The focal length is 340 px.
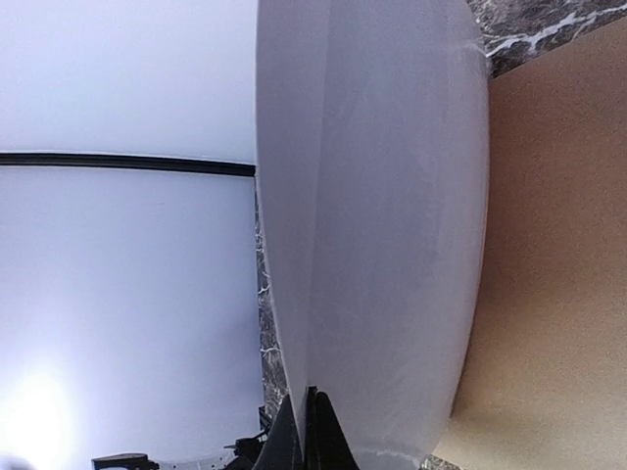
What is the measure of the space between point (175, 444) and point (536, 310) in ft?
3.10

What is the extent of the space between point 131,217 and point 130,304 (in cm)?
23.7

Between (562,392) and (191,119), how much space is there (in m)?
0.80

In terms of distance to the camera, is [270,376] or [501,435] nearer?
[501,435]

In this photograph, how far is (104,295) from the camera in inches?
30.78

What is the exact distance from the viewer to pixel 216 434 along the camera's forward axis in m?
0.83

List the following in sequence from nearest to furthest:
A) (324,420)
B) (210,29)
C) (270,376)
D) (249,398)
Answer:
(324,420) < (210,29) < (270,376) < (249,398)

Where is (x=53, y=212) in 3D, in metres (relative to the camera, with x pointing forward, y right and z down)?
(0.748, -0.695, -0.063)

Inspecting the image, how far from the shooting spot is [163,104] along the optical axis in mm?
628

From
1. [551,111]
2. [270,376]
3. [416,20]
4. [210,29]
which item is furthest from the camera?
[270,376]

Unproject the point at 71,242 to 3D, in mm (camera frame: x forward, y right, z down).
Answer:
(761, -635, 18)

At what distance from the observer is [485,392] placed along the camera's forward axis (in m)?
0.27

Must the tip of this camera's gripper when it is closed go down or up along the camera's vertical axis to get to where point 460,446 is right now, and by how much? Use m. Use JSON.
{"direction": "down", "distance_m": 0.176}

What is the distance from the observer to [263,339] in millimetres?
882

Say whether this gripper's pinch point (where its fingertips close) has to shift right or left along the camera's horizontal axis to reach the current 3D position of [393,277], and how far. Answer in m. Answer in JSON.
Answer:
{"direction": "right", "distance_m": 0.037}

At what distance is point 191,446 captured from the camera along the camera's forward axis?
31.39 inches

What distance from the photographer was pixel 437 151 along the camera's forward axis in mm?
158

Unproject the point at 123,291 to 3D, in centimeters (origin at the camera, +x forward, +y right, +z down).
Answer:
(80.8, -48.7, 15.0)

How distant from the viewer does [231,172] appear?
0.99 metres

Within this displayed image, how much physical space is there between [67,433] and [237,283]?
0.68 meters

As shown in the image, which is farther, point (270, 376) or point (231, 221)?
point (231, 221)

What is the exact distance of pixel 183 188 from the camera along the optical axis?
0.93m

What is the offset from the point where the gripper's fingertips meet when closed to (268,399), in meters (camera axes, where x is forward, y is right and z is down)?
(0.740, -0.097, 0.390)

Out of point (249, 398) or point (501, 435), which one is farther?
point (249, 398)

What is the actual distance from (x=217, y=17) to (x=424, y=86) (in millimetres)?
405

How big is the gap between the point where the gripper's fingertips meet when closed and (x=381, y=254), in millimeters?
66

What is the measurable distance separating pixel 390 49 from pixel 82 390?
0.99 metres
